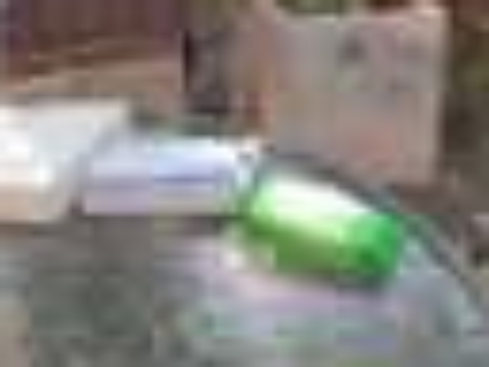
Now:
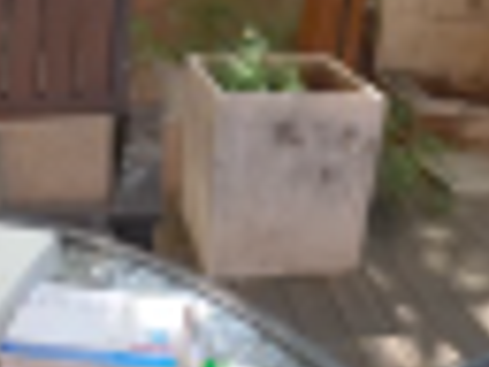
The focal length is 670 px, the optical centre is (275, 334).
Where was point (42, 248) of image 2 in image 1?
[117, 116]
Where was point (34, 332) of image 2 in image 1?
[111, 168]
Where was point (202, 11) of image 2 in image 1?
out of view
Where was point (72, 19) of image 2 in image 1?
out of view
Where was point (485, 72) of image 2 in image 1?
out of view
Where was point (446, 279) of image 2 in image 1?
out of view
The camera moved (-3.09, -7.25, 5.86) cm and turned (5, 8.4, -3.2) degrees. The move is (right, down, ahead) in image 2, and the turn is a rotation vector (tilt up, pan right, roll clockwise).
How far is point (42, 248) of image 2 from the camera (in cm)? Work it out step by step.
Same point in image 1: (117, 116)
Lens distortion: too large to triangulate
Estimated depth ≈ 38.2 cm
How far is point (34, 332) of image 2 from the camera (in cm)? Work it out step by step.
Same point in image 1: (111, 168)
Lens distortion: too large to triangulate
Estimated depth ≈ 32.9 cm
